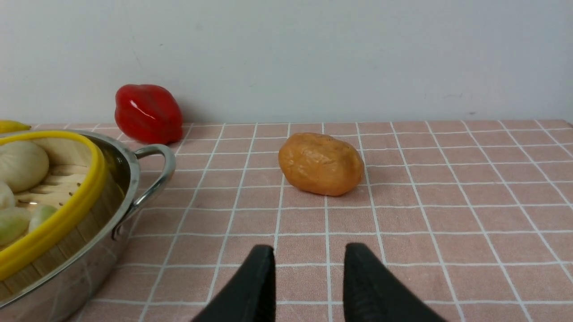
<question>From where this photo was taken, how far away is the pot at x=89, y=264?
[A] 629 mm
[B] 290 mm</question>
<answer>[B] 290 mm</answer>
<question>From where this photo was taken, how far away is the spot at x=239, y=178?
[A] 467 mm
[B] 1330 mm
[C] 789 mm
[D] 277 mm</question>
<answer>[A] 467 mm</answer>
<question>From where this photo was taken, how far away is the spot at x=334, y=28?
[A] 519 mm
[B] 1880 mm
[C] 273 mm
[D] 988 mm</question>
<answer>[A] 519 mm</answer>
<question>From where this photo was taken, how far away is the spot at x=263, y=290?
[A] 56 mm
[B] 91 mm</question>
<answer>[B] 91 mm</answer>
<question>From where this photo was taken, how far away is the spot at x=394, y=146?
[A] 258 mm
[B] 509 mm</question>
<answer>[B] 509 mm</answer>
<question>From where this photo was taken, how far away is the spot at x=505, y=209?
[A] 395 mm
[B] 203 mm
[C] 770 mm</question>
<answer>[A] 395 mm</answer>
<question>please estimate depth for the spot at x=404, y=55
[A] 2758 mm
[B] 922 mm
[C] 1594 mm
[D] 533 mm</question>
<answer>[D] 533 mm</answer>
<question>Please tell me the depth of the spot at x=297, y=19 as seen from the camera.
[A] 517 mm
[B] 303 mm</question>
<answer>[A] 517 mm</answer>
